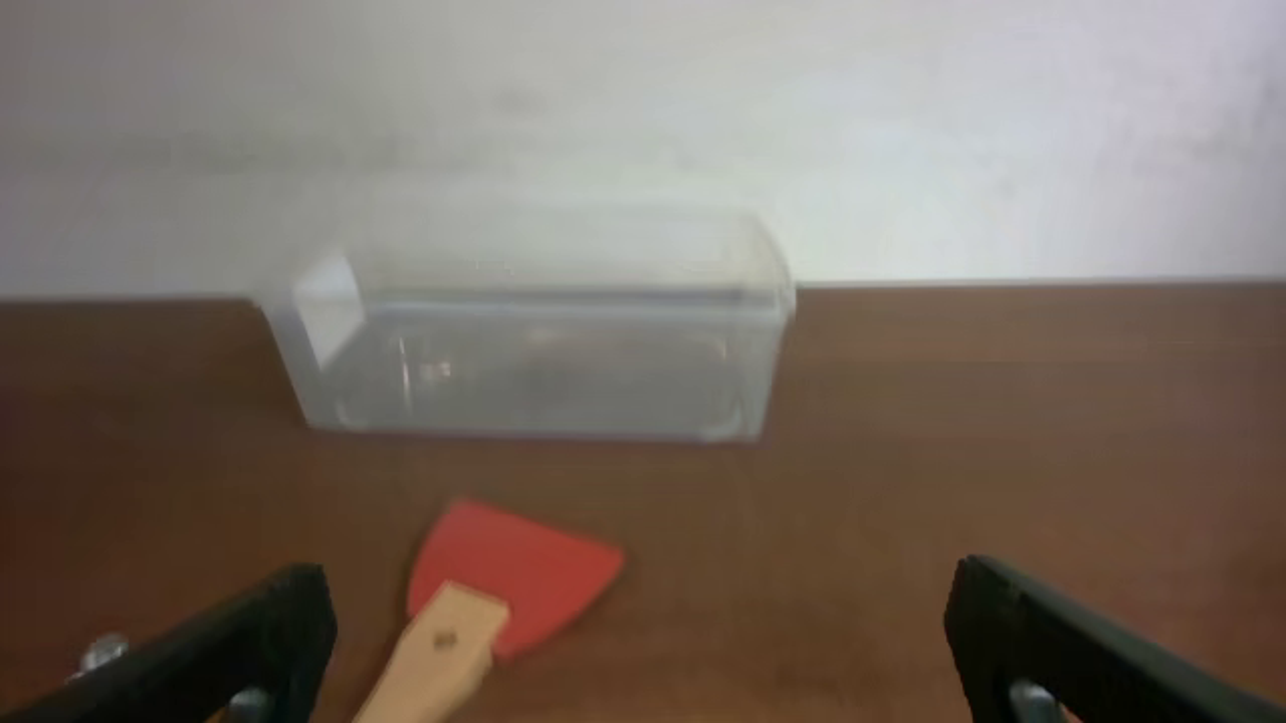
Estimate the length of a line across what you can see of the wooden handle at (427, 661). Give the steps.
Real size ≈ 3.6 cm
Opposite edges: (398, 645), (475, 688)
Size in pixels = √((475 - 398)² + (688 - 645)²) = 88 px
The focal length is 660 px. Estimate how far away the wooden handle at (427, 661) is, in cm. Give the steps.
Depth = focal length × real size / size in pixels = 660 × 3.6 / 88 = 27.0 cm
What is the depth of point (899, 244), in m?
0.64
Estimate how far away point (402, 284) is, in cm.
61.5
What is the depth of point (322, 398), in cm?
40.5
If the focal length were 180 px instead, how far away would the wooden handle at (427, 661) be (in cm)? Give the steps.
Depth = focal length × real size / size in pixels = 180 × 3.6 / 88 = 7.4 cm
